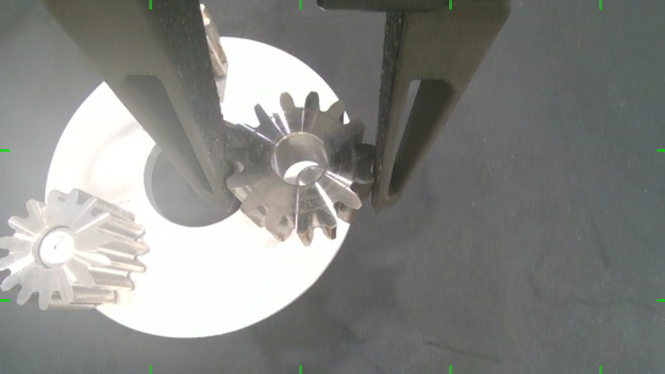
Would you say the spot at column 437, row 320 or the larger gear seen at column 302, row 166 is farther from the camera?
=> spot at column 437, row 320
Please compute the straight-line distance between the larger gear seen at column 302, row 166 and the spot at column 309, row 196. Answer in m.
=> 0.009
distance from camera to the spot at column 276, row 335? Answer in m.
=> 0.162
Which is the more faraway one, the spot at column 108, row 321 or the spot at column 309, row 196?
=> spot at column 108, row 321
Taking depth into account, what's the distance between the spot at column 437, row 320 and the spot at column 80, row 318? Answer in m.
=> 0.149
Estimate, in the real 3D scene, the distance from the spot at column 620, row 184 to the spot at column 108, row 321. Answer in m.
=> 0.229
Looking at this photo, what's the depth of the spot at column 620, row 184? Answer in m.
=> 0.173
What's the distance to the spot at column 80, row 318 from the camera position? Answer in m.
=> 0.168
